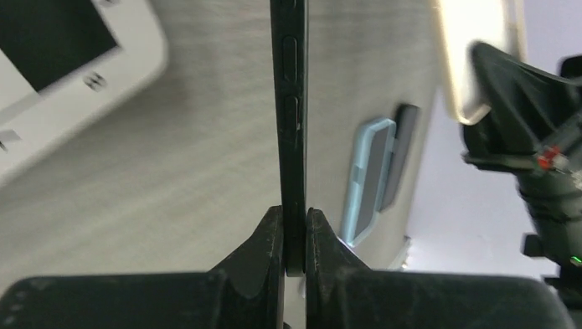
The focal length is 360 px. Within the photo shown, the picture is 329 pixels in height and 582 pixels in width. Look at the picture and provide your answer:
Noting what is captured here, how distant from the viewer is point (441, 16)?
0.213 m

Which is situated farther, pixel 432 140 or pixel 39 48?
pixel 432 140

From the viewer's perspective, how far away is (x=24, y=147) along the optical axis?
0.441 feet

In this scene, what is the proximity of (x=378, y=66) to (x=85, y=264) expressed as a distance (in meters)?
0.314

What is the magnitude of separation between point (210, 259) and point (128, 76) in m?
0.136

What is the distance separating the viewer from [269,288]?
0.076 metres

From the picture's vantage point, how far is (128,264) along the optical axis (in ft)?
0.624

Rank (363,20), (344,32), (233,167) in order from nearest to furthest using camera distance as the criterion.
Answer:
(233,167) → (344,32) → (363,20)

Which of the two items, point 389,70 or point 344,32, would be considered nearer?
point 344,32

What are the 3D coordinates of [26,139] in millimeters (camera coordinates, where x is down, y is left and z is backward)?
(-9, 97, -134)

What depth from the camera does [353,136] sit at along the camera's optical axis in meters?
0.377

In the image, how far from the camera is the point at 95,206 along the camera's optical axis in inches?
6.51

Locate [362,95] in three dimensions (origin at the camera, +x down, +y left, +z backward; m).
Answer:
(-0.069, -0.072, -0.365)

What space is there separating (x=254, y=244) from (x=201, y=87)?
12.2cm

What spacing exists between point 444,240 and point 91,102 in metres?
0.738

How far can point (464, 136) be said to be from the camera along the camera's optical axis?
281mm

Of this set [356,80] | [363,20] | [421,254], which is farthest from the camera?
[421,254]

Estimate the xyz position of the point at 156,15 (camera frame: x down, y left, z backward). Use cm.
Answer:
(-6.6, 6.0, -16.2)

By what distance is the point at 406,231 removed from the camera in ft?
2.576

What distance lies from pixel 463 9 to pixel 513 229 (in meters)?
0.560

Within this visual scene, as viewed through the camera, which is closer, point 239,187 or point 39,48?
point 39,48

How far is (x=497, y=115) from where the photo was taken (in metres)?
0.243

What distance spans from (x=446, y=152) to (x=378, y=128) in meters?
0.327
